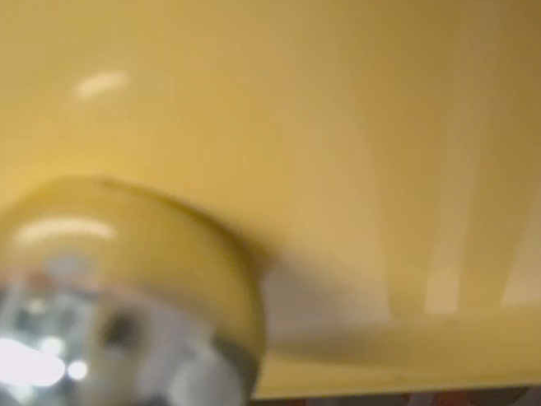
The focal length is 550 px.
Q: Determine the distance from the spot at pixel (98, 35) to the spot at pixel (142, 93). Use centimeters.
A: 0.4
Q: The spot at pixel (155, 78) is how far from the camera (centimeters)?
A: 4.5
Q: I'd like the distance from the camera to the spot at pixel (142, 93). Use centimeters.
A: 4.6
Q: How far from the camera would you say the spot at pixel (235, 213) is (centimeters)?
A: 5.1
